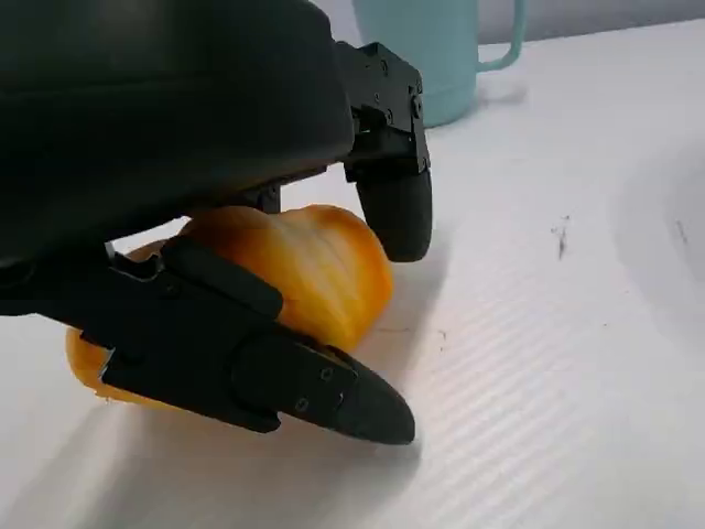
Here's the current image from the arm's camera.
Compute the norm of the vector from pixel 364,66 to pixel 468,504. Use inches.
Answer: 4.6 in
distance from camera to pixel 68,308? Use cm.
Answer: 6.9 cm
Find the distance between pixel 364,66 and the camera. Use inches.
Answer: 4.6 in
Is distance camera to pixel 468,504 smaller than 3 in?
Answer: Nope
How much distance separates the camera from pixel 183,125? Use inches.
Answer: 2.4 in
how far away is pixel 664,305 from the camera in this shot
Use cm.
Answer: 14.3 cm
